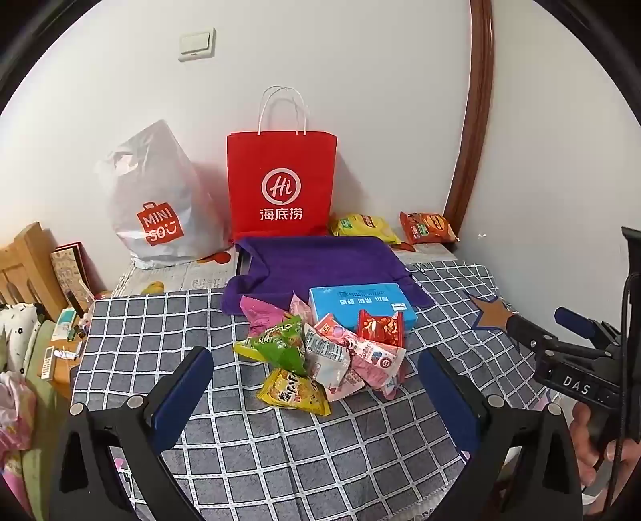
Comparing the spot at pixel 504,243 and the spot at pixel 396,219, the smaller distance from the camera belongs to the spot at pixel 504,243.
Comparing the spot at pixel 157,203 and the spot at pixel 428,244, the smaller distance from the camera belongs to the spot at pixel 157,203.
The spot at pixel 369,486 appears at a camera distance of 8.0 inches.
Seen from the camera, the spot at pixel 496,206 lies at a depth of 22.6 inches.
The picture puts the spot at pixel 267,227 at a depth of 21.8 inches.
